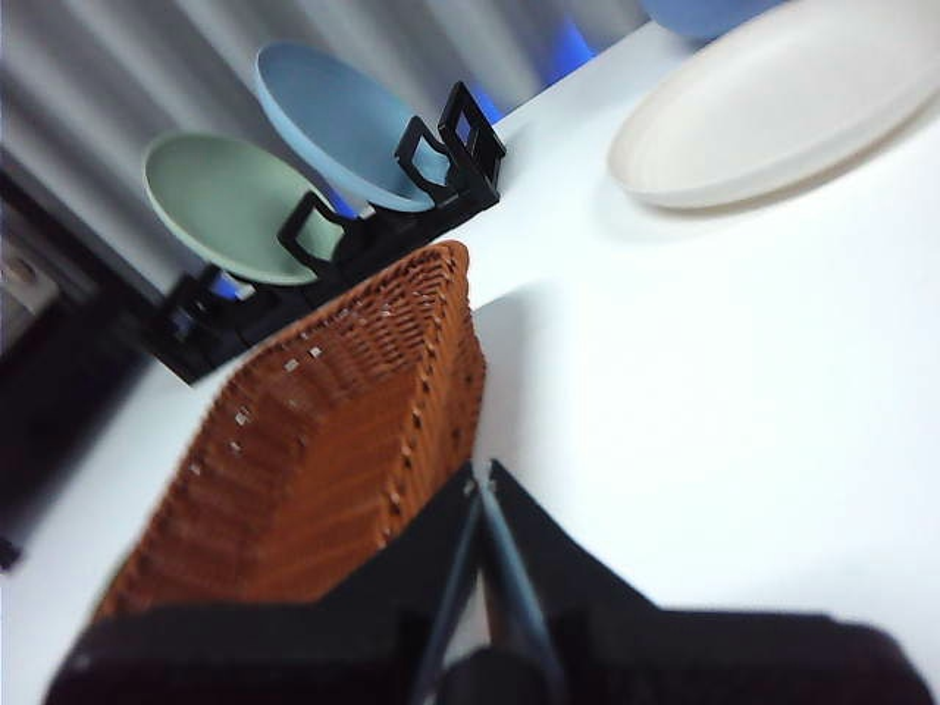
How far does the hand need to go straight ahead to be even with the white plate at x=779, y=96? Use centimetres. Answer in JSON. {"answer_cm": 31.6}
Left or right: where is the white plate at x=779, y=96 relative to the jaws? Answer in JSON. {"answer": "right"}
